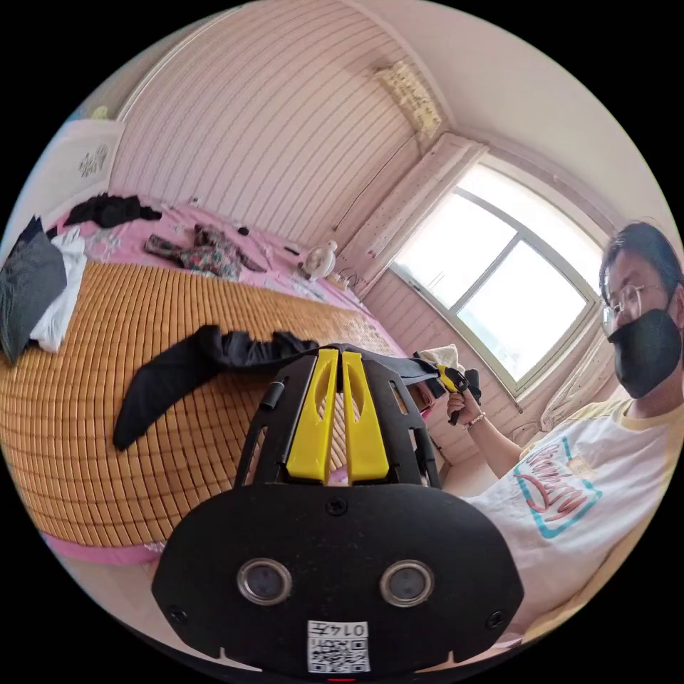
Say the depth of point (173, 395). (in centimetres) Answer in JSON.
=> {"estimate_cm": 34.7}
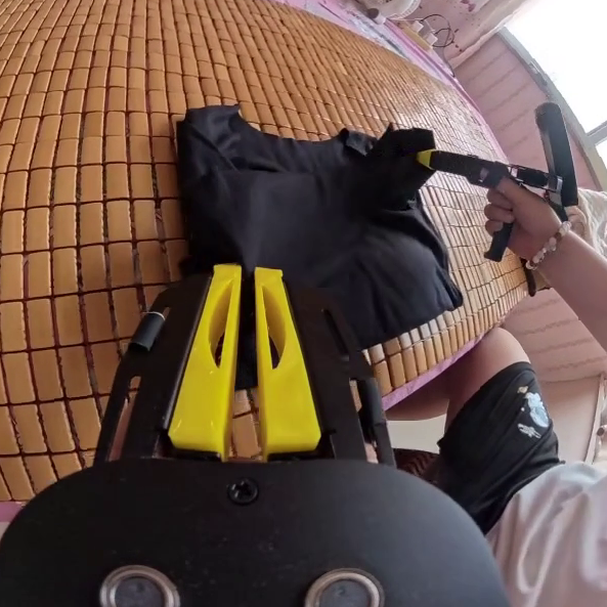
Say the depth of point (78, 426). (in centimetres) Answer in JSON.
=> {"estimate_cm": 16.4}
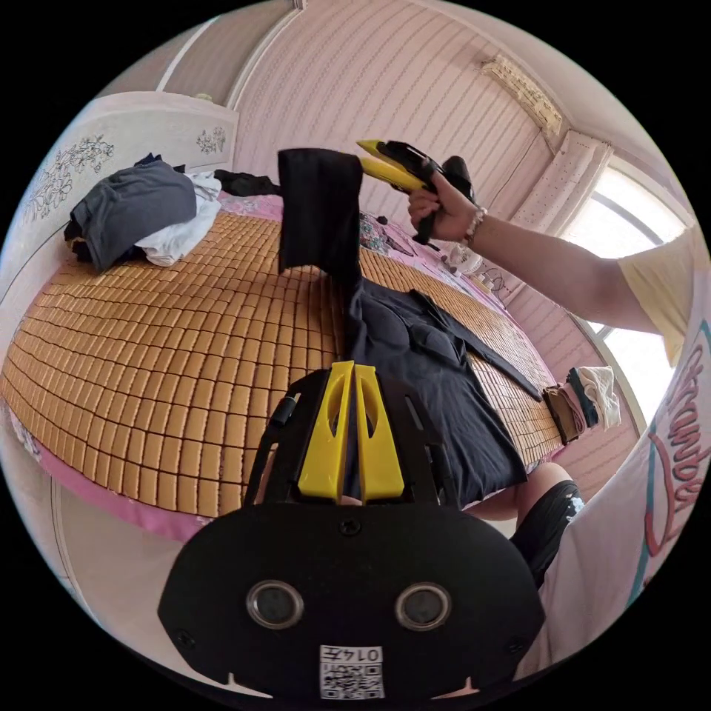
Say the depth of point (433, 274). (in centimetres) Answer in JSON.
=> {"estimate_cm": 99.0}
